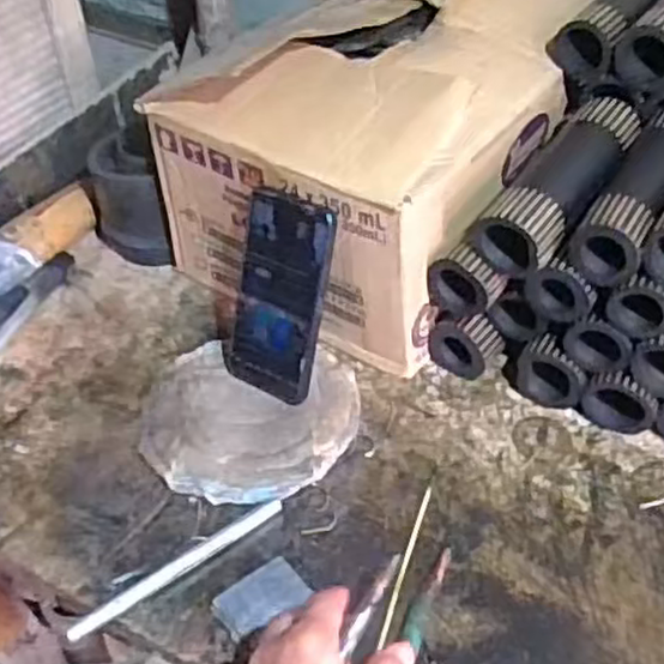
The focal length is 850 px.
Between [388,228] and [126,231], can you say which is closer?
[388,228]

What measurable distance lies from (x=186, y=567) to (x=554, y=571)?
0.25 m

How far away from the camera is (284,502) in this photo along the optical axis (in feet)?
2.05

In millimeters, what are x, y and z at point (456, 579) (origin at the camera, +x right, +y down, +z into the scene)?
(84, 167, 575)

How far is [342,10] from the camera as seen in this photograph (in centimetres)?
79.0

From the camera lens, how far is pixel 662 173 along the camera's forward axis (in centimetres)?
60.7

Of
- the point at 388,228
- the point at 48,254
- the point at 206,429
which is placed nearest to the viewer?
the point at 388,228

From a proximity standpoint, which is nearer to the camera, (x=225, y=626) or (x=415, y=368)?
(x=225, y=626)

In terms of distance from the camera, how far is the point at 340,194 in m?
0.61

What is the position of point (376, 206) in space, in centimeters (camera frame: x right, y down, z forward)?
(3.2, -8.9, 59.9)

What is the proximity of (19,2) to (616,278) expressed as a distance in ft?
1.99

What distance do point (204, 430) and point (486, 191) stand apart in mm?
290

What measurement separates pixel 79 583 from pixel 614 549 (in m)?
0.37

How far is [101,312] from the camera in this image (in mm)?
787

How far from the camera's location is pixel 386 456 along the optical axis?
65.5 centimetres

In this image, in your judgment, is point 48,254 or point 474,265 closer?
point 474,265

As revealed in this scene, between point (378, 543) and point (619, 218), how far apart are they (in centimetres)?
27.9

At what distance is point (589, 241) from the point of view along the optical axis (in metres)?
0.58

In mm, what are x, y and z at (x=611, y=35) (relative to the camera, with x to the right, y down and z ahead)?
(226, -240, 675)

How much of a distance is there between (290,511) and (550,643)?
0.656 ft

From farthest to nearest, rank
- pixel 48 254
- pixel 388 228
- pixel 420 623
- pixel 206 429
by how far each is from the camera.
pixel 48 254 → pixel 206 429 → pixel 388 228 → pixel 420 623

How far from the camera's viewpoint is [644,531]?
1.957 ft

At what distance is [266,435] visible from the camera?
2.182 ft
